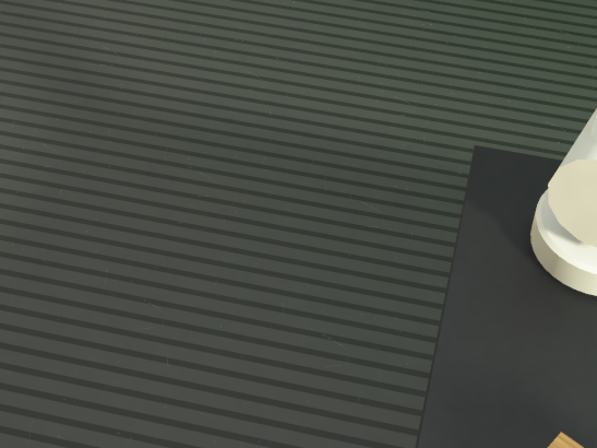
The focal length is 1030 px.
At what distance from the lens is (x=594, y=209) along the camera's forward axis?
0.83 metres

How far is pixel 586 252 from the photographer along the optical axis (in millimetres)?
873

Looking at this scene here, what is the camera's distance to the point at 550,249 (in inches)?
34.75

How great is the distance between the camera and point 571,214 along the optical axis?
0.85 m

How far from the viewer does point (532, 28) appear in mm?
2395

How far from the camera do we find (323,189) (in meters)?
2.03

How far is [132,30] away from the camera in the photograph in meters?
2.38

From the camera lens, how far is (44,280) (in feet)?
6.14

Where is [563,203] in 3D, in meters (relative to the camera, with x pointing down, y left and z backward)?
(-0.017, -0.219, -0.845)

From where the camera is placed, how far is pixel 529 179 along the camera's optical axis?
98.3cm
